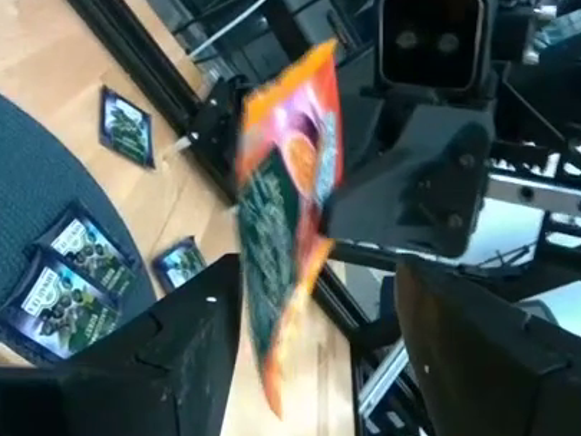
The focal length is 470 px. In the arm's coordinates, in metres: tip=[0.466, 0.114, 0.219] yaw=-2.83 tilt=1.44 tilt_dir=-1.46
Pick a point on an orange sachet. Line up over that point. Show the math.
Orange sachet: at (289, 159)
Going straight down, the gripper lands at: (263, 292)
Error right in the image ≈ -0.015 m, after correcting for the viewing angle (in raw pixels, the point is right of the landing spot)
Error up in the image ≈ 0.025 m
Image right, in the arm's axes = (cos(yaw), sin(yaw)) = (cos(-2.83), sin(-2.83)) = (-0.952, -0.307)
Image up, in the arm's axes = (-sin(yaw), cos(yaw)) = (0.307, -0.952)
Move = error right × image right + error up × image up = -0.015 × (-0.952, -0.307) + 0.025 × (0.307, -0.952) = (0.022, -0.019) m
Goal = tip + move = (0.466, 0.114) + (0.022, -0.019) = (0.488, 0.095) m
Distance to move = √(0.022² + (-0.019)²) = 0.029 m
Lined up before the move (within 0.02 m)? 0.029 ≥ 0.02, so no
